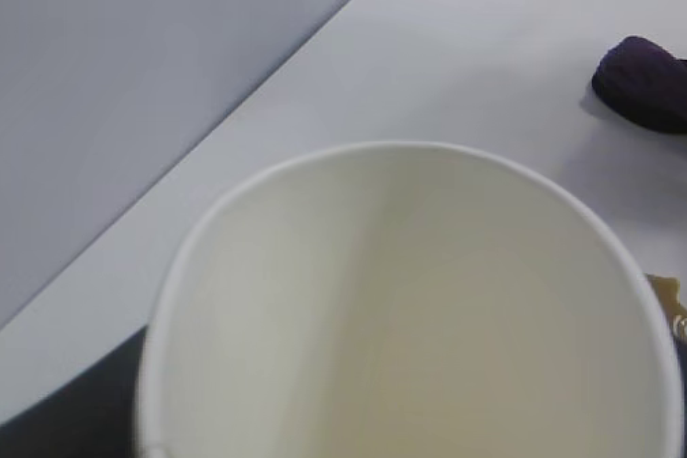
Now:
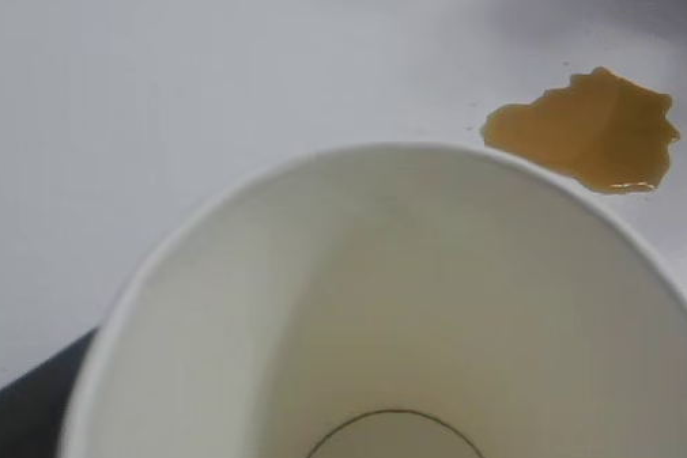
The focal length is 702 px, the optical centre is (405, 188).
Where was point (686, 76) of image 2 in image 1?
[686, 255]
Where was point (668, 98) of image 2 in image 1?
[676, 281]
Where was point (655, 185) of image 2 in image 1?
hidden
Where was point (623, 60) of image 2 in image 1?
[629, 249]
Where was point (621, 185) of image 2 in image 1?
hidden
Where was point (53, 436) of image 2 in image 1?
on the gripper
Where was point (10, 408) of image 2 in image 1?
on the gripper
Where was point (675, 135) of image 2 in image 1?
out of view
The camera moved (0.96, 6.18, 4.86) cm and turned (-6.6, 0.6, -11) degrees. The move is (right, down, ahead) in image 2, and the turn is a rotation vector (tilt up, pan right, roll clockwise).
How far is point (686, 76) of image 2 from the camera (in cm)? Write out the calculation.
Match in image 1: (686, 255)
Lens distortion: small
Corrected for the turn = (686, 255) rotated by (6.6, -0.6, 11) degrees = (665, 225)
Parallax in y = 225 - 76 = 149 px
Pixels from centre = 225 - 188 = 37 px
Depth = (focal length * move down - pixels from centre * move ahead) / parallax = (702 * 6.18 - 37 * 4.86) / 149 = (4338.36 - 179.82) / 149 = 4158.54 / 149 = 27.9 cm
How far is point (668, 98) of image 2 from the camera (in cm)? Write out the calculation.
Match in image 1: (676, 281)
Lens distortion: small
Corrected for the turn = (676, 281) rotated by (6.6, -0.6, 11) degrees = (650, 248)
Parallax in y = 248 - 98 = 150 px
Pixels from centre = 248 - 188 = 60 px
Depth = (focal length * move down - pixels from centre * move ahead) / parallax = (702 * 6.18 - 60 * 4.86) / 150 = (4338.36 - 291.6) / 150 = 4046.76 / 150 = 27.0 cm
